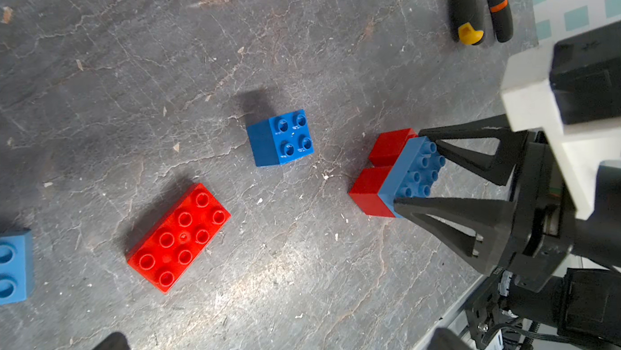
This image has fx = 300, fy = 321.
1. If someone behind the camera can't find the red long brick seen at x=179, y=237, should I say check to the left or right of the giraffe seen at x=369, y=193?
left
2. If this photo were rotated a quarter turn counterclockwise, would the giraffe seen at x=369, y=193 end up below or above the red long brick seen at x=179, y=237?
above
3. Scanning sideways across the image, starting from which edge, right or left, would the pliers seen at x=494, y=9 turn up sooner?
right
4. After spinning the image half a turn, is the pliers seen at x=494, y=9 on the left-hand side?
yes
5. Would the pliers seen at x=494, y=9 need a longer hook than the giraffe seen at x=369, y=193 to pull it in to the camera?
yes
6. A helper must lay a rope straight from the camera to one object. Which requires the shortest rope, the red long brick seen at x=179, y=237 or the pliers seen at x=494, y=9?
the red long brick
